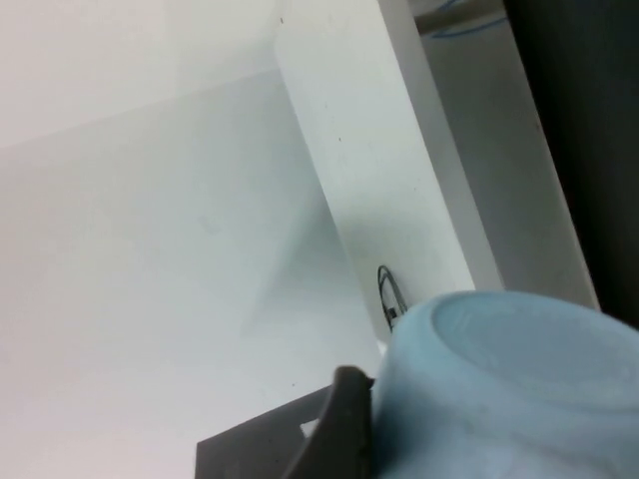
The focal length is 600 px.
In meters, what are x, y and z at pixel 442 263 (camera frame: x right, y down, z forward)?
(0.151, 0.020, 0.693)

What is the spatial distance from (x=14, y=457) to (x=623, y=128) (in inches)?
43.02

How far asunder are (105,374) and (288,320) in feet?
1.128

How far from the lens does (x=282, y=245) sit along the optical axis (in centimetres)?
113.0

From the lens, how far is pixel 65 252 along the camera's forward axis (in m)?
1.069

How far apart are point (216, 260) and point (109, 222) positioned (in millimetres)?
199

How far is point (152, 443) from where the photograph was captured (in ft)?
3.671

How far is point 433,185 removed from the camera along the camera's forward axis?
24.82 inches

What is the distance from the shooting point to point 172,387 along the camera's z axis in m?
1.119

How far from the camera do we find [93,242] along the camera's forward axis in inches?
42.34

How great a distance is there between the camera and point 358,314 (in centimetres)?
117.8

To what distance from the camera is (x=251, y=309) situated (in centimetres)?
113.1

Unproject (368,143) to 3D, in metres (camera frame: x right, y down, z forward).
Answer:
(0.073, -0.131, 0.762)

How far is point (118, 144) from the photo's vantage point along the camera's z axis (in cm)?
107.0

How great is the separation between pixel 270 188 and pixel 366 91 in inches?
17.37

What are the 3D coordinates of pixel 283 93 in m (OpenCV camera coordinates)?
(-0.052, -0.284, 1.113)

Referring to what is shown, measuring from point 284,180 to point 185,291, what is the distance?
0.275 meters

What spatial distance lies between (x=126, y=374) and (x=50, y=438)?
0.566 feet
